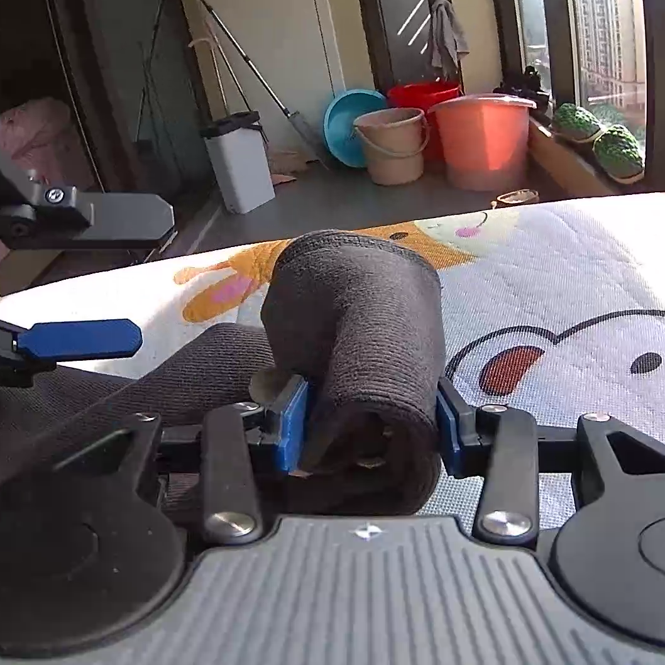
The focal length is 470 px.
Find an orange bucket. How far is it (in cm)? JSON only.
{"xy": [483, 137], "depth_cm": 156.4}
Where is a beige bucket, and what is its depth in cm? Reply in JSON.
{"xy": [395, 144], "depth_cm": 175.0}
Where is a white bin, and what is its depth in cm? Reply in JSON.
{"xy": [238, 163], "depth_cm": 177.1}
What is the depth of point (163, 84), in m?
1.95
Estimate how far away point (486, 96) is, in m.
1.58
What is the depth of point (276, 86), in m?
2.04
